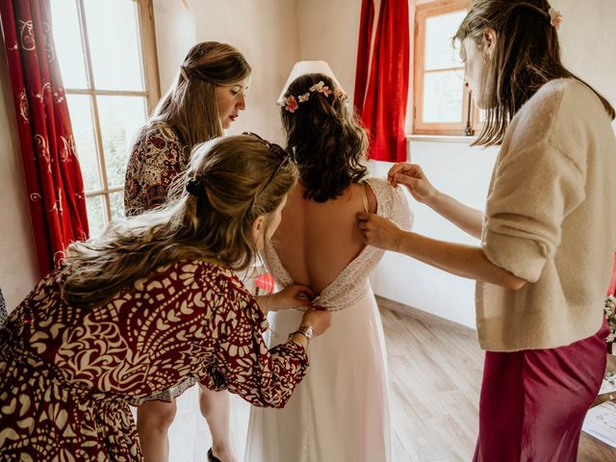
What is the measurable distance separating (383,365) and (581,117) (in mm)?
916

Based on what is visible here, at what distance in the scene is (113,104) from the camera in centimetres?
239

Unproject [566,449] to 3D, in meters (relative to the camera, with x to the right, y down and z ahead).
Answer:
(0.64, 0.54, 1.10)

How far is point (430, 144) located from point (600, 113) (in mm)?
2006

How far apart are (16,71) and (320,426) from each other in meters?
1.74

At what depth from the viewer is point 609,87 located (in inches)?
83.2

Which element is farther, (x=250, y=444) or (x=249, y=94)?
(x=249, y=94)

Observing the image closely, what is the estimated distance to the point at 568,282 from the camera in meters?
0.92

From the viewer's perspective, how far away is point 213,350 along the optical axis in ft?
2.89

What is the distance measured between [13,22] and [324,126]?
1.41 meters

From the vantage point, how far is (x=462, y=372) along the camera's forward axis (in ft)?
8.09

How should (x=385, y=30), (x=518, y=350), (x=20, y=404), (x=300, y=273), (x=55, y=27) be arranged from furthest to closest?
(x=385, y=30), (x=55, y=27), (x=300, y=273), (x=518, y=350), (x=20, y=404)

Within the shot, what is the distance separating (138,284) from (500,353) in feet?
2.71

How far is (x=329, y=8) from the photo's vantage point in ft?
10.3

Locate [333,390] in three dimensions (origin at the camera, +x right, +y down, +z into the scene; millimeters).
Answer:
(75, 470, 1310)

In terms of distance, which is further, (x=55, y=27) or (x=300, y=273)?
(x=55, y=27)

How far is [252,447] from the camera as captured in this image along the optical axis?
4.76 ft

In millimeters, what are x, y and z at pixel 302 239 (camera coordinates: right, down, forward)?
(-15, 22, 1219)

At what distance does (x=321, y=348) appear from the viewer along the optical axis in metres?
1.31

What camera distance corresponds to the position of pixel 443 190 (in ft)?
9.12

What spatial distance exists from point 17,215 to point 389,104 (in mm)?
2148

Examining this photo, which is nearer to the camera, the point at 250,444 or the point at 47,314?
the point at 47,314

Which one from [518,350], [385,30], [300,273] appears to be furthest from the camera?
[385,30]
